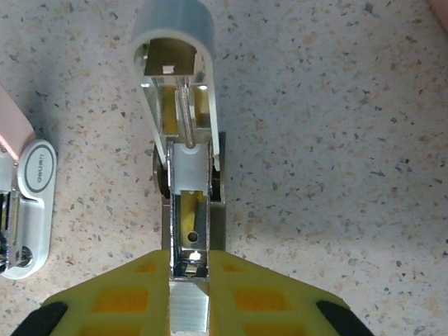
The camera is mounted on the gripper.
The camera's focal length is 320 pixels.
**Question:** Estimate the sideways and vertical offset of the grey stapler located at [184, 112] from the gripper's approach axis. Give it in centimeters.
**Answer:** 0.2 centimeters to the left; 3.7 centimeters up

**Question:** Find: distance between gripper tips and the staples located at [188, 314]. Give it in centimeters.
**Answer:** 3.6 centimeters

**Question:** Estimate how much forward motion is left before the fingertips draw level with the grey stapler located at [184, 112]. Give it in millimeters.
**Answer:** 29 millimeters

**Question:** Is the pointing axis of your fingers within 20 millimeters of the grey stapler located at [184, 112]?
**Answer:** no

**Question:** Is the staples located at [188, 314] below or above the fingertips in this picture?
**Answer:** below

